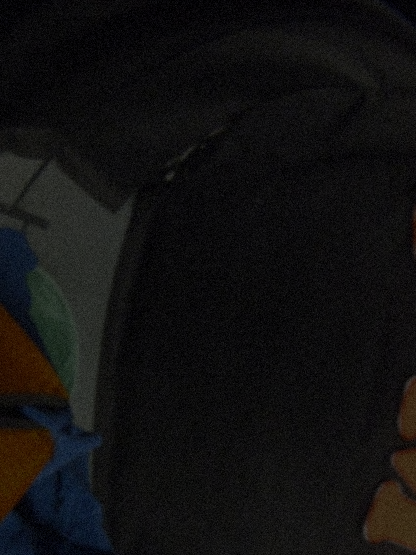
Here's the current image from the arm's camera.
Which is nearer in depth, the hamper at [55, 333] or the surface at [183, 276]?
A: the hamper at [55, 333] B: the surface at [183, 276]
A
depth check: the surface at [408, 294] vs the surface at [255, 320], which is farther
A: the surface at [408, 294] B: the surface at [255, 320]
B
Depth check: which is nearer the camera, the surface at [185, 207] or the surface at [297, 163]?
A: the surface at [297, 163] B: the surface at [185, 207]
A
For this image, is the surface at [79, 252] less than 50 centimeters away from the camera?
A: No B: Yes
A
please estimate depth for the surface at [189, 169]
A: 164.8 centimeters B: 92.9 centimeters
B
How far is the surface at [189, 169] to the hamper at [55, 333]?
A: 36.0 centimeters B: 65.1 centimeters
B
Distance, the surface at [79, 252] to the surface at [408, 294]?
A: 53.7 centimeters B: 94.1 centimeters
B
